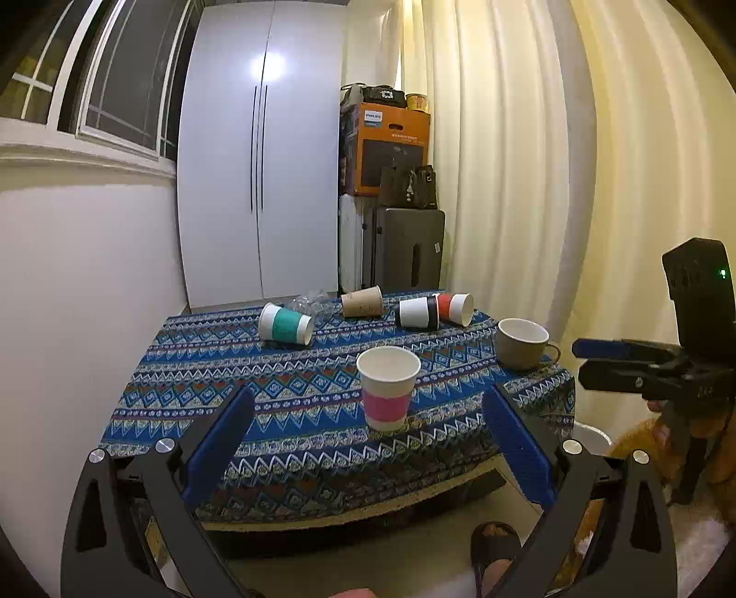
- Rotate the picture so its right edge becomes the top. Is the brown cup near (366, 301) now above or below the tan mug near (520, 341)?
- below
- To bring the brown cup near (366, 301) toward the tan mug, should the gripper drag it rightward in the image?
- yes
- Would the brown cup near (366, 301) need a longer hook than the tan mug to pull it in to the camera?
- yes
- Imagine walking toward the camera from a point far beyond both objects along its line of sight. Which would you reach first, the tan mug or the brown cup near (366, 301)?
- the brown cup
